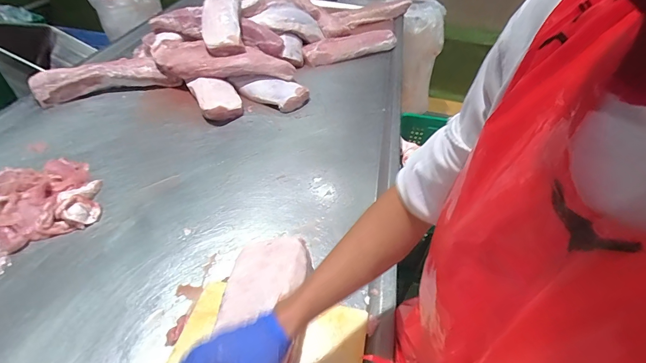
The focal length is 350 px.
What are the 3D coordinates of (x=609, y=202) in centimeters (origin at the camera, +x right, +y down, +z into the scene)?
(14.3, 1.0, 17.2)

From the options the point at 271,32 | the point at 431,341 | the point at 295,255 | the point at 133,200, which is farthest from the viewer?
the point at 271,32

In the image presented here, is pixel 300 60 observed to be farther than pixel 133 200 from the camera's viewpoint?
Yes

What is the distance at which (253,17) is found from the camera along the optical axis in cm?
141.2

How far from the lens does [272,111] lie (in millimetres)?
1155

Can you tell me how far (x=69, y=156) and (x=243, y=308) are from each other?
757 millimetres

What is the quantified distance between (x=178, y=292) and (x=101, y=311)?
130 millimetres

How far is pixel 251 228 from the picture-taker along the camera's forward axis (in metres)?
0.778

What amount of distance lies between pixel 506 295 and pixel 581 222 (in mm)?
80

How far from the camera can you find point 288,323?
421 mm

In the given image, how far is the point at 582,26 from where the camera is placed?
208 millimetres

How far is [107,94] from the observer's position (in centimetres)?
118.8

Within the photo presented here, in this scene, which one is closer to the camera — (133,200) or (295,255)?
(295,255)

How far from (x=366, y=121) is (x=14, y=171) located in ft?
3.213

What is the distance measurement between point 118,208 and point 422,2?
224.4 centimetres

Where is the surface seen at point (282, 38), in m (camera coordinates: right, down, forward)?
(-0.165, -0.581, 1.411)

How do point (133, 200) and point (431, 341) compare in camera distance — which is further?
point (133, 200)

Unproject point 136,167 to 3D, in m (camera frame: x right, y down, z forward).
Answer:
(-0.502, -0.037, 0.933)

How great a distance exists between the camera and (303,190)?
868mm

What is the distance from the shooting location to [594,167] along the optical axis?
0.180 m

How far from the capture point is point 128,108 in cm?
115.3

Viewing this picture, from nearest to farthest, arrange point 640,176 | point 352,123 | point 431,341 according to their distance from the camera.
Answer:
point 640,176 < point 431,341 < point 352,123

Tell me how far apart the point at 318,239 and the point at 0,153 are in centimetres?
89.0
